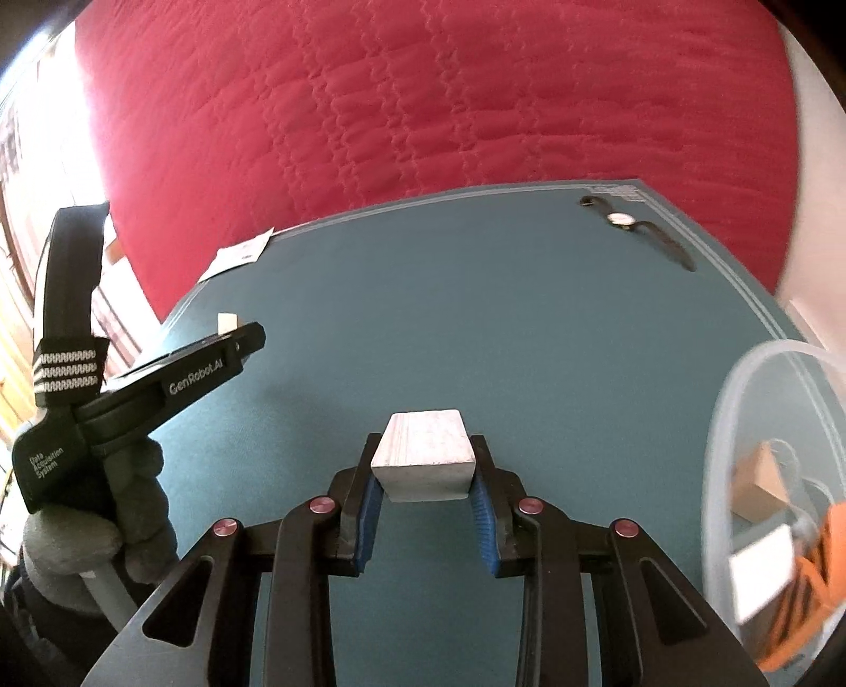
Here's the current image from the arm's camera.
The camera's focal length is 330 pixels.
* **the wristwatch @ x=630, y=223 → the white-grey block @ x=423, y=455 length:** 0.340 m.
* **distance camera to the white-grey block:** 0.098 m.
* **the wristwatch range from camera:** 0.281 m.
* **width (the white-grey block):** 0.031 m.
